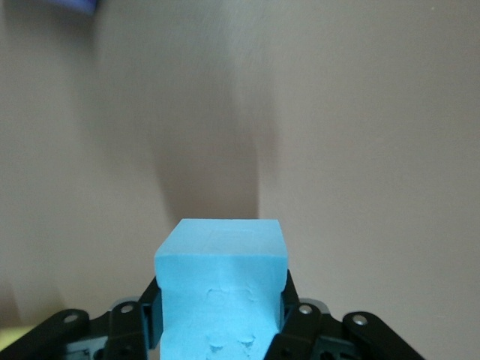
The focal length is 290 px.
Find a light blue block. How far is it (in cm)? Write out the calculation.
Pixel: (220, 269)
Edge pixels: (162, 289), (282, 289)
Span in pixels = 282 - 162 = 120 px
Actual span ≈ 5.4 cm
Depth = focal length · actual span / span in pixels = 290 · 5.4 / 120 = 13.1 cm
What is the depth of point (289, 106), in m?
0.22
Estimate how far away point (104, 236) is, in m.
0.23
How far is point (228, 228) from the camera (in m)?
0.17
